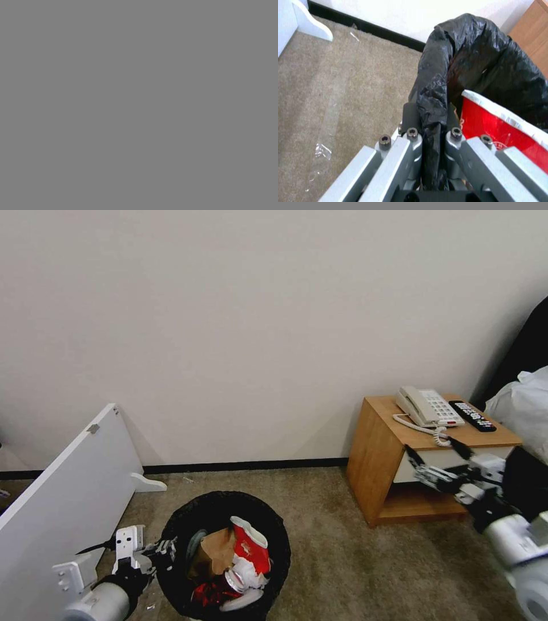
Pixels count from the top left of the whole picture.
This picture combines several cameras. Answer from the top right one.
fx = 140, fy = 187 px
the surface at x=289, y=126 observed depth ... 44.6 centimetres.
distance the surface at x=509, y=12 to the surface at x=408, y=143 ... 87.7 centimetres.
more distant: the surface at x=311, y=95 or the surface at x=398, y=85 ... The surface at x=398, y=85.
distance from camera to the surface at x=420, y=140 ... 9.8 centimetres.
